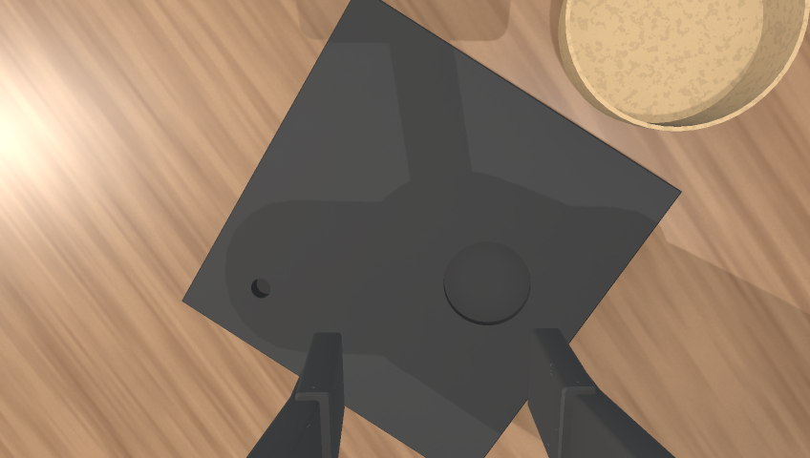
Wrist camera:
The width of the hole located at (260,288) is 0.007 m.
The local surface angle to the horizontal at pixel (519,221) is 0 degrees.
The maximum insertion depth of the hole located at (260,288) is 0.005 m.
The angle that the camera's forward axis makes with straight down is 12 degrees.
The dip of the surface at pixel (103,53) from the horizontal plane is 0 degrees.
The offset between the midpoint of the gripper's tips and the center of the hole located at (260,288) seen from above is 0.065 m.
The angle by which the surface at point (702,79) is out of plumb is 90 degrees.
